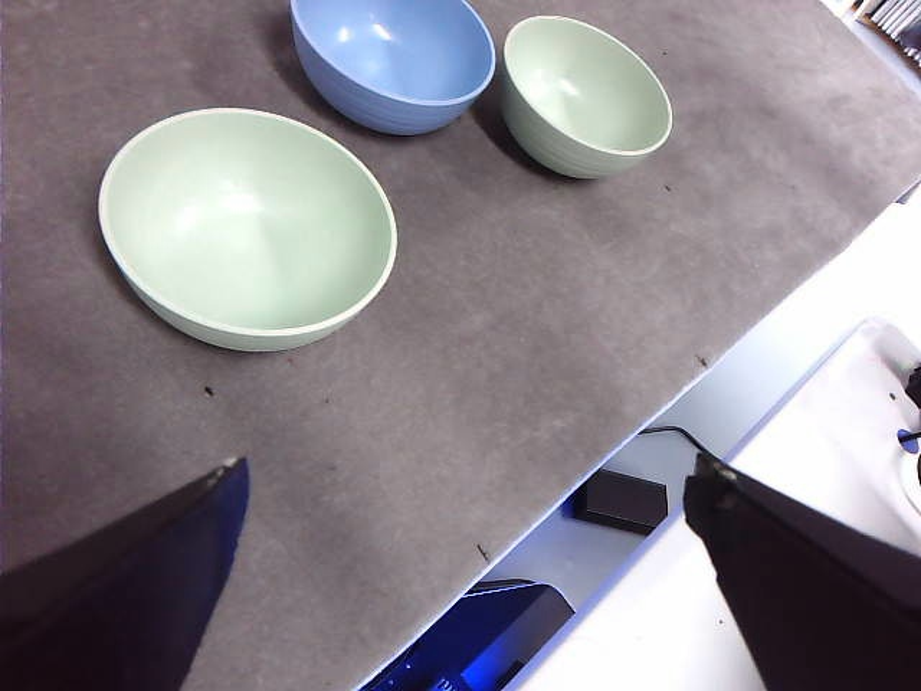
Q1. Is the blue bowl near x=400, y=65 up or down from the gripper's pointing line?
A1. up

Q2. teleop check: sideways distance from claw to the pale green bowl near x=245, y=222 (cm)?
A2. left by 12.8

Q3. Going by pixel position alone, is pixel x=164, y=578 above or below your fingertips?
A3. below

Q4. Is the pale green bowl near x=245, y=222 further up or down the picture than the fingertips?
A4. up

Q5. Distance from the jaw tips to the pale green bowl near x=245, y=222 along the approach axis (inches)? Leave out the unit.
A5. 10.1

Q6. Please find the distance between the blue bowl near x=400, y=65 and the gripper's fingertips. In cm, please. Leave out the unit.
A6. 43.2

